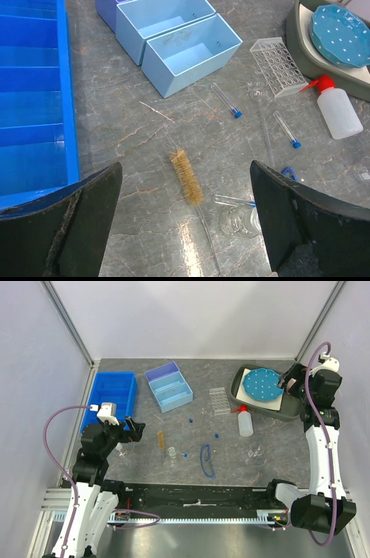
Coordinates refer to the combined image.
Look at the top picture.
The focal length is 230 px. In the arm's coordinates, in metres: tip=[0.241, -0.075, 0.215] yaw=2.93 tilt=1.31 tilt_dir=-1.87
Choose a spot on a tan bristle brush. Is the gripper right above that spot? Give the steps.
Tan bristle brush: at (187, 176)
Spot straight below the gripper: (144, 206)
Offset right in the image ≈ 0.061 m
Offset up in the image ≈ 0.046 m
Image right, in the arm's axes = (cos(yaw), sin(yaw)) = (cos(2.93), sin(2.93)) = (-0.978, 0.210)
Image up, in the arm's axes = (-sin(yaw), cos(yaw)) = (-0.210, -0.978)
Move = offset right × image right + offset up × image up = 0.061 × (-0.978, 0.210) + 0.046 × (-0.210, -0.978) = (-0.069, -0.032) m
Target = tip + move = (0.241, -0.075) + (-0.069, -0.032) = (0.172, -0.107) m
Length of the move = √((-0.069)² + (-0.032)²) = 0.076 m
Lined up (within 0.02 m)? 0.076 ≥ 0.02, so no
